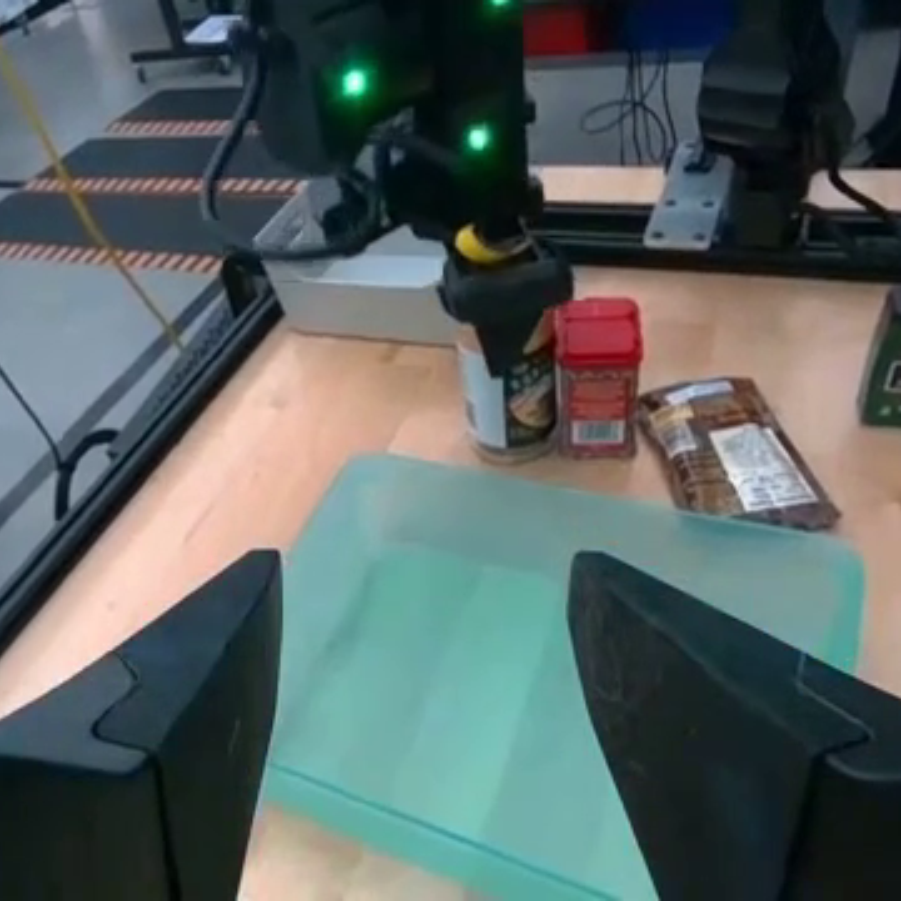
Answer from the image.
Measured at the fingertips, my distance to the dark brown flat packet at 739,451 is 435 millimetres.
The gap between the jaw tips and the red square spice tin at 599,376 is about 388 millimetres.
